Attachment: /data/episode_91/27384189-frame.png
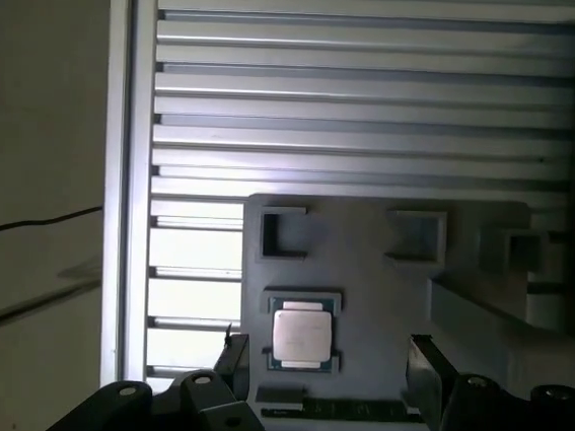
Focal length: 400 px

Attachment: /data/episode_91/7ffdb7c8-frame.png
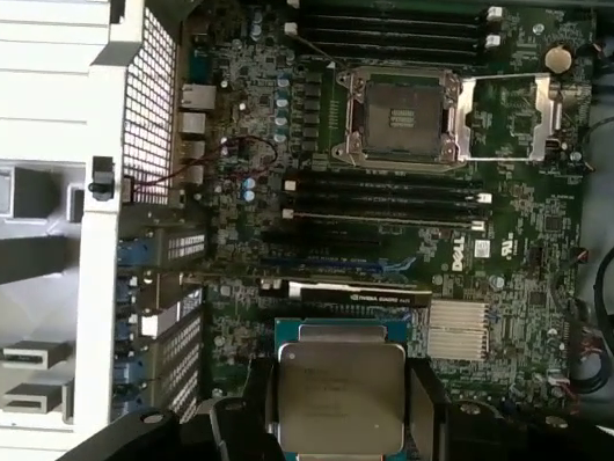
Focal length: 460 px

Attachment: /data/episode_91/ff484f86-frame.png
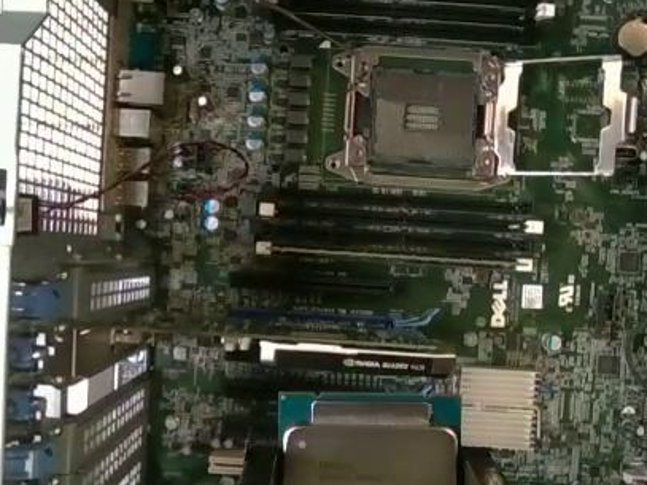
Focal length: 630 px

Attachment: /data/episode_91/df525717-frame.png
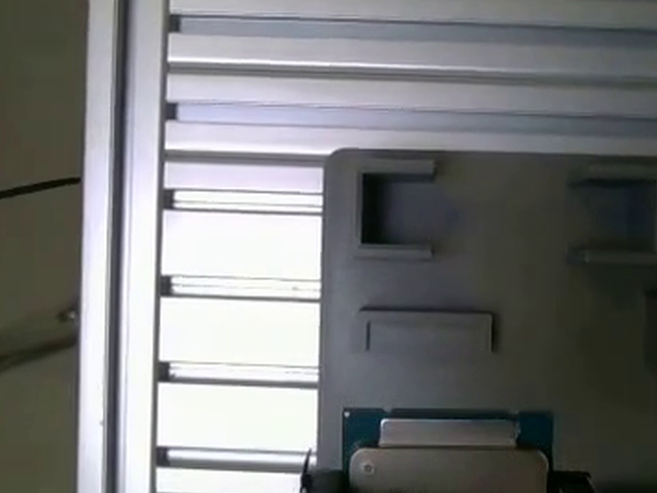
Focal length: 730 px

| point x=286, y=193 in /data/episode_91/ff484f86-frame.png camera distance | 34.7 cm |
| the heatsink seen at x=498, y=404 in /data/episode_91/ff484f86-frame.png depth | 34.6 cm |
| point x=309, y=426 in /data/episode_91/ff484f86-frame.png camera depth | 15.3 cm |
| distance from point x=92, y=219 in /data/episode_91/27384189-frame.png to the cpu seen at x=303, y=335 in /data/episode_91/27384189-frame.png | 102.8 cm |
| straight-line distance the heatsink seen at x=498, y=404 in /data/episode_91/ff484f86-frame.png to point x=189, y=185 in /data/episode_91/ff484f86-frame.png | 21.1 cm |
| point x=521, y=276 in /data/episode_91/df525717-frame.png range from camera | 31.5 cm |
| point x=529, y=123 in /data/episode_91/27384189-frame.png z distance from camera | 29.9 cm |
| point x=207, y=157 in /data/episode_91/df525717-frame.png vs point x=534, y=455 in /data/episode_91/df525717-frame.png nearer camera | Point x=534, y=455 in /data/episode_91/df525717-frame.png |
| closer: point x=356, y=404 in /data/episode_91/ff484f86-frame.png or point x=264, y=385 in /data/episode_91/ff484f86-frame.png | Point x=356, y=404 in /data/episode_91/ff484f86-frame.png |
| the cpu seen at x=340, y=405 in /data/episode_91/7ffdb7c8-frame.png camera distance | 15.5 cm |
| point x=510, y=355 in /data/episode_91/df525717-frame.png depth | 31.5 cm |
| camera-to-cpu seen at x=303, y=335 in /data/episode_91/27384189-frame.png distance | 28.8 cm |
